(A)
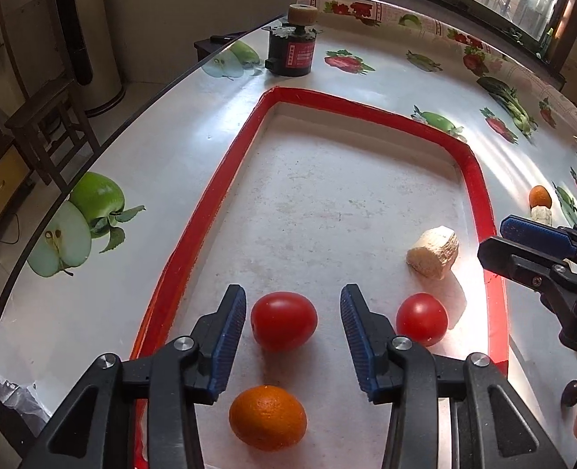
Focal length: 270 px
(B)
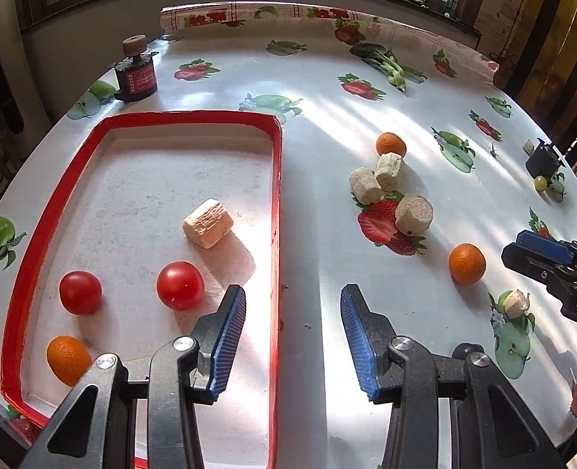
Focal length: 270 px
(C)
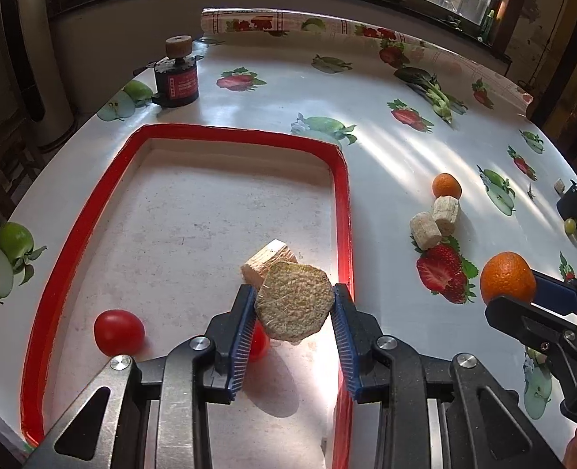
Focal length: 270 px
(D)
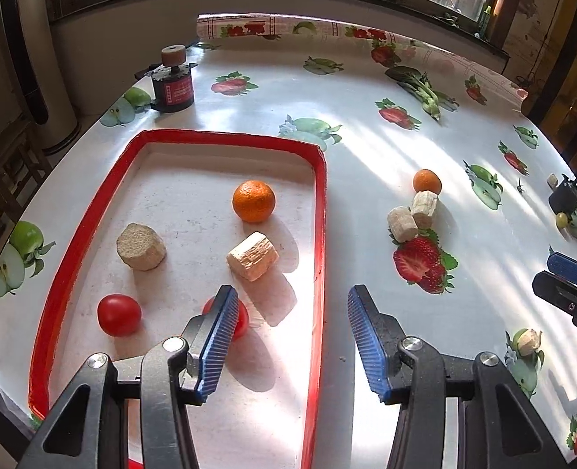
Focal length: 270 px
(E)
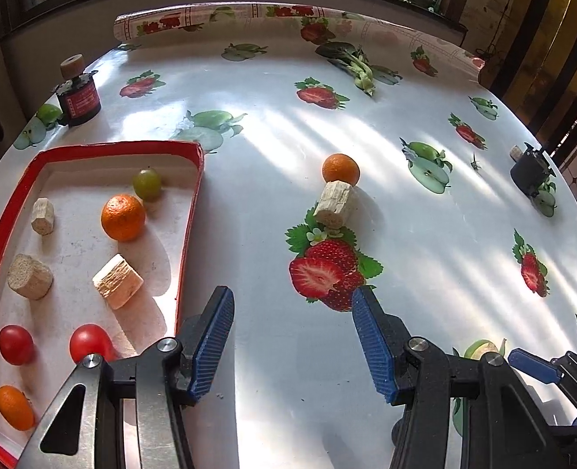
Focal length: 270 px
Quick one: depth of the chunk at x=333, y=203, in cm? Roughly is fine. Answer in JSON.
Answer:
{"answer_cm": 21}
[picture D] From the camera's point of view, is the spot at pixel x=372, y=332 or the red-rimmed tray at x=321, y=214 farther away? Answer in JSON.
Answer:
{"answer": "red-rimmed tray at x=321, y=214"}
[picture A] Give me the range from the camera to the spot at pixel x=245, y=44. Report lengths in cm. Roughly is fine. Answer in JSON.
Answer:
{"answer_cm": 29}
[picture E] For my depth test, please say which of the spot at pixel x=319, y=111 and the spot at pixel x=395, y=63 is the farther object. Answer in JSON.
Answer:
{"answer": "spot at pixel x=395, y=63"}
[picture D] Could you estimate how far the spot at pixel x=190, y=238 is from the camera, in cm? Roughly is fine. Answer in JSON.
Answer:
{"answer_cm": 22}
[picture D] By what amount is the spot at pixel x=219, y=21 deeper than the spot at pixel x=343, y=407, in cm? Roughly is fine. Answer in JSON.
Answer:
{"answer_cm": 24}
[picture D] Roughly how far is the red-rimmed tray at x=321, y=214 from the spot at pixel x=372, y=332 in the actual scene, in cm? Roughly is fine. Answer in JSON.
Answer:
{"answer_cm": 15}
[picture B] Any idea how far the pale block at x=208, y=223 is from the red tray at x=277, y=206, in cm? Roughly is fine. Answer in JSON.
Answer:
{"answer_cm": 5}
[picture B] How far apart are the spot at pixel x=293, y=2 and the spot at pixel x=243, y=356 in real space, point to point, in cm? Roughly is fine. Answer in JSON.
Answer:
{"answer_cm": 137}
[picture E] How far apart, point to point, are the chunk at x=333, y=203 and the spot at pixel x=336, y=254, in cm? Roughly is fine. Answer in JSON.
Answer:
{"answer_cm": 4}
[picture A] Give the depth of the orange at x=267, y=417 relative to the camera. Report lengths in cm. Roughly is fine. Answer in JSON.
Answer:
{"answer_cm": 10}
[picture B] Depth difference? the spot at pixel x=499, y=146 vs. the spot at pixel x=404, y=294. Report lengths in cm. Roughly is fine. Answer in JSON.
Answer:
{"answer_cm": 16}
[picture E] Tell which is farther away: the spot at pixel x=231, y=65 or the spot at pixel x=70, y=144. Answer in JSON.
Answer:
{"answer": "spot at pixel x=231, y=65"}
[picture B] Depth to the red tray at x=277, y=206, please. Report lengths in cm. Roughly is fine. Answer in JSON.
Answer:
{"answer_cm": 20}
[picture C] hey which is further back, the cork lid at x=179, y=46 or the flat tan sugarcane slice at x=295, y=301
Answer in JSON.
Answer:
{"answer": "cork lid"}
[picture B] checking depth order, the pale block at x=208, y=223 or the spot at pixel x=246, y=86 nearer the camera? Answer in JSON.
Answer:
{"answer": "pale block at x=208, y=223"}
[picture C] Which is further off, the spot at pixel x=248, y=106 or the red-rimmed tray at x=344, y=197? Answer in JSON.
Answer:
{"answer": "spot at pixel x=248, y=106"}
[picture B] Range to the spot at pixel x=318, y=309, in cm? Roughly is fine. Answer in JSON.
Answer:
{"answer_cm": 19}
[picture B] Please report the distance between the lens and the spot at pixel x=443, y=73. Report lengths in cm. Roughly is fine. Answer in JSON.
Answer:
{"answer_cm": 50}
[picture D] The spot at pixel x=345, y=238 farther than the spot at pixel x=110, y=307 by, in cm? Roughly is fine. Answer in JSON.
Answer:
{"answer_cm": 9}
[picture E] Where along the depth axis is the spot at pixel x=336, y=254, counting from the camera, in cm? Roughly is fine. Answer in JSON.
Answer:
{"answer_cm": 21}
